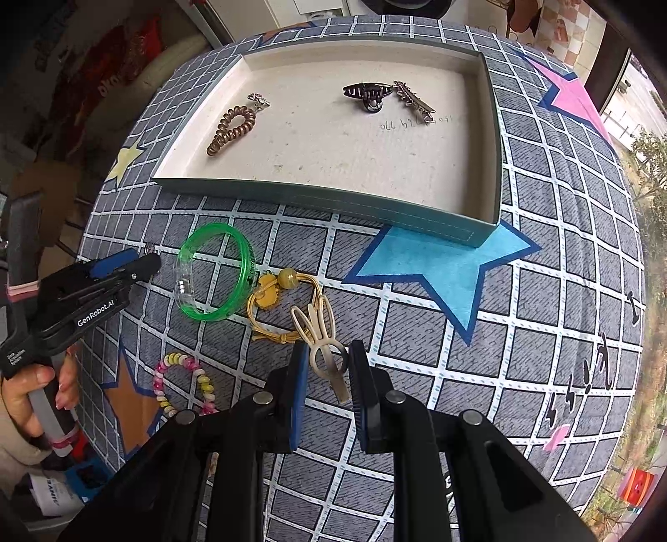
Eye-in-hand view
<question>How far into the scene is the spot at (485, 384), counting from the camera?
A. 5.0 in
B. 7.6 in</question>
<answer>A</answer>
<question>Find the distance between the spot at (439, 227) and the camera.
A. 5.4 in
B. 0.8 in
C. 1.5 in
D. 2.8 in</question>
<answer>A</answer>
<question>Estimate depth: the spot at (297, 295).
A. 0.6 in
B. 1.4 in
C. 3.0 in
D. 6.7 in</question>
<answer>D</answer>
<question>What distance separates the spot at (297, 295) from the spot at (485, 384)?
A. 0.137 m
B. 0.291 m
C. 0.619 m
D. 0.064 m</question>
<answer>A</answer>
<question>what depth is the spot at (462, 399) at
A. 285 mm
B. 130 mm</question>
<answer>B</answer>
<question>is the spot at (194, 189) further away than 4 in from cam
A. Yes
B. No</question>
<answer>A</answer>
